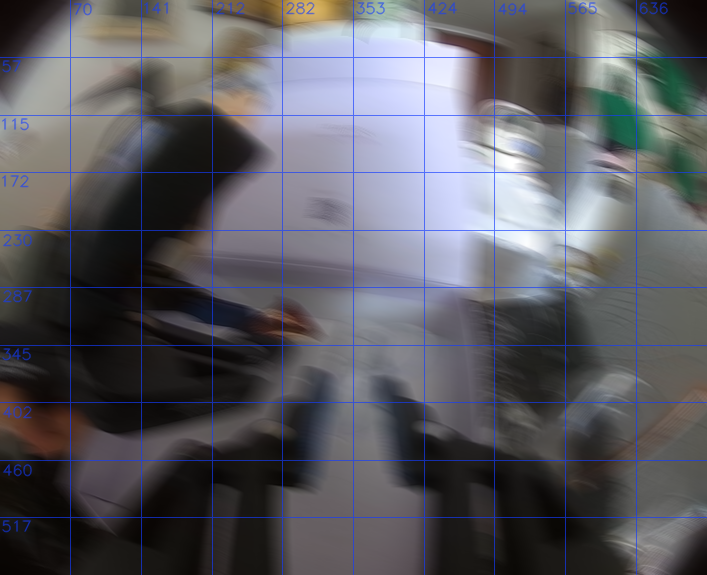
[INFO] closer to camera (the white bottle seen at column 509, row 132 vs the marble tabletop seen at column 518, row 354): marble tabletop
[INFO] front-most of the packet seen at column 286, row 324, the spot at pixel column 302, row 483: spot at pixel column 302, row 483
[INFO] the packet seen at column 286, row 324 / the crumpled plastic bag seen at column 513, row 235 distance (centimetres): 18.9
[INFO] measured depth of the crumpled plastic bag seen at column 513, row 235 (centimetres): 18.2
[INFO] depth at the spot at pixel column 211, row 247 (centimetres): 21.2
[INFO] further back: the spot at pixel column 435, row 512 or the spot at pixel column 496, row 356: spot at pixel column 496, row 356
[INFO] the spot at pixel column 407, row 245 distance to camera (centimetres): 19.0
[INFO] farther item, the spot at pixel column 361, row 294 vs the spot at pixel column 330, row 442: spot at pixel column 361, row 294
